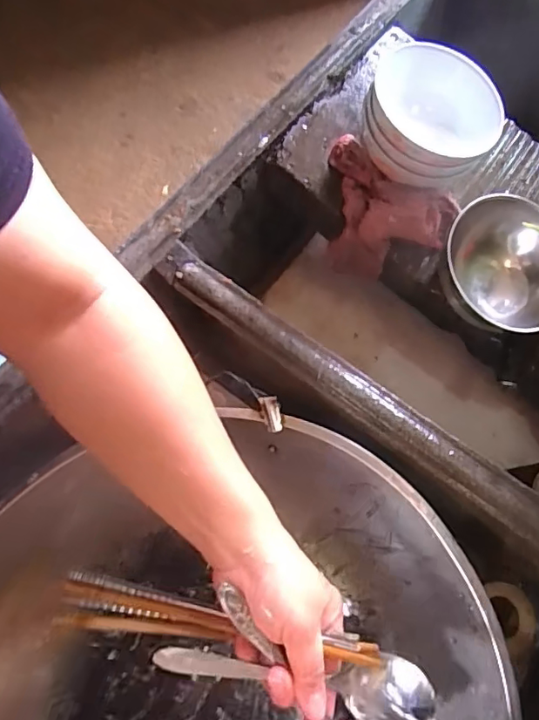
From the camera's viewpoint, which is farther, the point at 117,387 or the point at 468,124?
the point at 468,124

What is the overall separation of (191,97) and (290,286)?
3.329 feet

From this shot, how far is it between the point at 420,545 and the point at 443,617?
58 mm

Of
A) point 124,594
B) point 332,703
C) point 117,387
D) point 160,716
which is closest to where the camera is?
point 117,387

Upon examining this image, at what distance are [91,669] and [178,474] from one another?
22.9cm

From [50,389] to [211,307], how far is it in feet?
0.448

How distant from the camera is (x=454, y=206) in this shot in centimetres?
44.0

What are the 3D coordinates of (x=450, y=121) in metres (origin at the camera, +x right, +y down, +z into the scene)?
(0.153, -0.204, 0.408)

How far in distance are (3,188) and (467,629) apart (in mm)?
404

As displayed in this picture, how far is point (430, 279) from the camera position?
0.459 m

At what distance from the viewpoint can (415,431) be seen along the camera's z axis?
390mm

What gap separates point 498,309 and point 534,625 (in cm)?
28.4

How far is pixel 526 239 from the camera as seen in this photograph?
1.338 ft

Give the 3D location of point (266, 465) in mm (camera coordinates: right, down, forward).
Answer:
(2, 81, 446)

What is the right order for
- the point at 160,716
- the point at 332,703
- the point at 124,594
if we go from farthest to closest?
1. the point at 160,716
2. the point at 124,594
3. the point at 332,703

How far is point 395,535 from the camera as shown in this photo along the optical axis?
421 millimetres

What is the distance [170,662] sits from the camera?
37.9 centimetres

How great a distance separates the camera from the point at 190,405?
0.343 meters

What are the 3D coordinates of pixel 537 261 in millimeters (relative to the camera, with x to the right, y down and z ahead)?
(227, -83, 409)

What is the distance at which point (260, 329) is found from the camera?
42.3 cm

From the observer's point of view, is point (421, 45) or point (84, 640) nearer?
point (421, 45)

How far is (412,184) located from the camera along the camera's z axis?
421 millimetres

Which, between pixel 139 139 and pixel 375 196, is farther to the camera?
pixel 139 139
